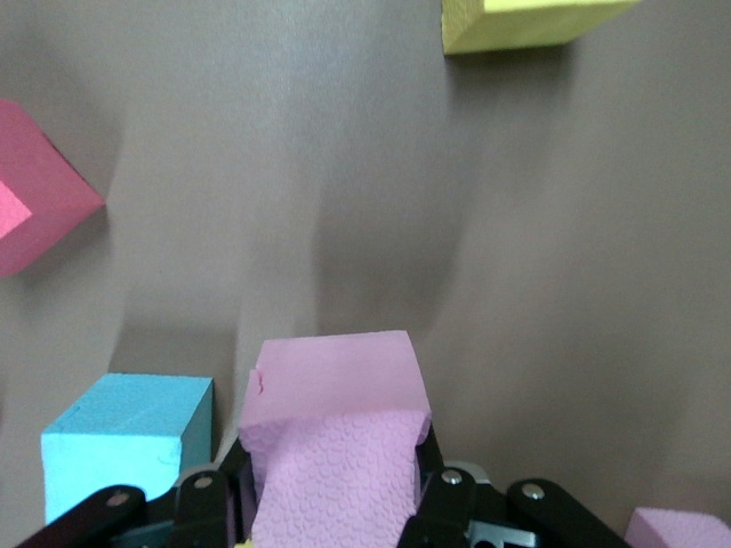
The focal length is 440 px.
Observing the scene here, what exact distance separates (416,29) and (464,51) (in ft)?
0.086

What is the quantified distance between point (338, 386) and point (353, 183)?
0.122 meters

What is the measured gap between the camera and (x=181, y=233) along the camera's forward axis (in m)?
0.231

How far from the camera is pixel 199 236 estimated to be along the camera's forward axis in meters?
0.232

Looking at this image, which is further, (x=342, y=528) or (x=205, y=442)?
(x=205, y=442)

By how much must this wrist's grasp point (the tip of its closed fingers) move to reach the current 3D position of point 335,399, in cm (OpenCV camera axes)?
(0.1, -2.1, -2.6)

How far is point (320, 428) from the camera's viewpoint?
0.129 m

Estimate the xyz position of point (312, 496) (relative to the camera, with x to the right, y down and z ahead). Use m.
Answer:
(-0.017, 0.066, 0.132)

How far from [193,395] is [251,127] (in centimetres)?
14.2

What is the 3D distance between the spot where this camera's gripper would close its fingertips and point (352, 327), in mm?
91

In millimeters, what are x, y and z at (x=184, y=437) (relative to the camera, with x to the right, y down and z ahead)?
(-84, 74, 201)

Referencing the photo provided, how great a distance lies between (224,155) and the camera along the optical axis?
22.4cm

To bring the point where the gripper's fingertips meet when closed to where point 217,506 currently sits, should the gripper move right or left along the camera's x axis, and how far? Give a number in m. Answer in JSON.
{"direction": "left", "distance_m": 0.024}

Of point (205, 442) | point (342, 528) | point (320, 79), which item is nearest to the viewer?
point (342, 528)

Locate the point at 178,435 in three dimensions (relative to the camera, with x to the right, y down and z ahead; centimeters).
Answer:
(-8.4, 7.1, 19.6)

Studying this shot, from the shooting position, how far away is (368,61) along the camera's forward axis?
219 mm

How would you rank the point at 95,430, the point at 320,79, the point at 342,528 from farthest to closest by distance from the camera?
the point at 320,79, the point at 95,430, the point at 342,528

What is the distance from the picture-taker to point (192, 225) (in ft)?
0.757

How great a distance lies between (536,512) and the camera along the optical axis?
0.099 meters

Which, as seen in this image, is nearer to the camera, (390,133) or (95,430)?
(95,430)

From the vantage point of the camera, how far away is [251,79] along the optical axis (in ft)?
0.711

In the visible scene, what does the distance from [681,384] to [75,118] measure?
373 millimetres

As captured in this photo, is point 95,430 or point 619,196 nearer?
point 95,430

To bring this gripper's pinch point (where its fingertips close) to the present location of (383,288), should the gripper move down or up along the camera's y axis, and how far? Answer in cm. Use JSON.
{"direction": "up", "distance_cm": 5.3}

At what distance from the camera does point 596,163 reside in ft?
0.782

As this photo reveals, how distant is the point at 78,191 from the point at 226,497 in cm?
17.3

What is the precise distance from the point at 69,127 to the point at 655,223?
315 mm
